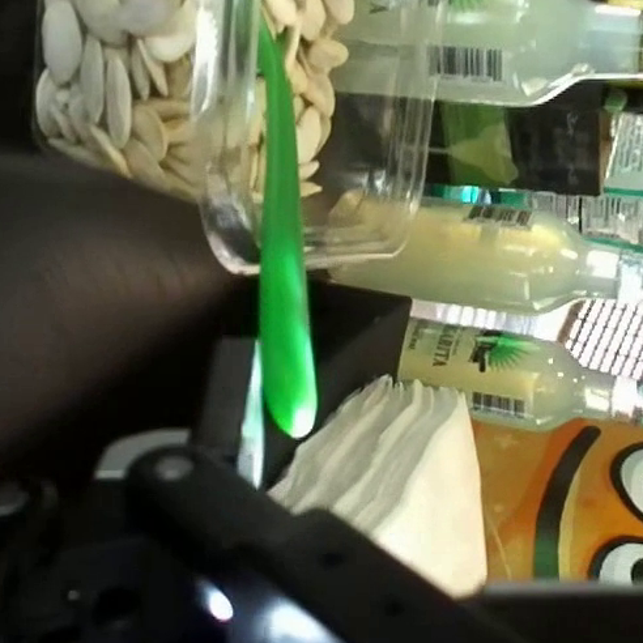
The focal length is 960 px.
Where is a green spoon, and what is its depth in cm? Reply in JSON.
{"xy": [282, 288], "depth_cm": 20.0}
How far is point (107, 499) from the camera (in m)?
0.116
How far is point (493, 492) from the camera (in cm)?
59.3
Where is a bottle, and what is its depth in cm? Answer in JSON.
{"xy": [527, 383], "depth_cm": 46.8}
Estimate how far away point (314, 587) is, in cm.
8.7
